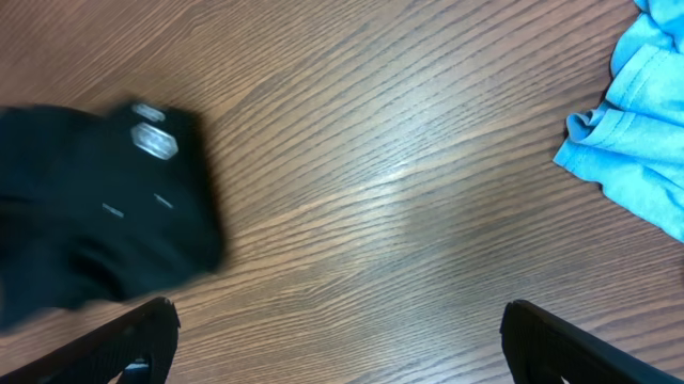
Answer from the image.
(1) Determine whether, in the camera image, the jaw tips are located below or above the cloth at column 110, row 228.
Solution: Below
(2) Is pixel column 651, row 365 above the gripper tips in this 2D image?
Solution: No
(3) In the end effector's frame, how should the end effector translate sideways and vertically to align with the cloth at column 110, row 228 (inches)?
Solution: 8.9 in to the left, 4.1 in down
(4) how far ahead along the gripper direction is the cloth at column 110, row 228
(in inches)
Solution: About 8.6 in
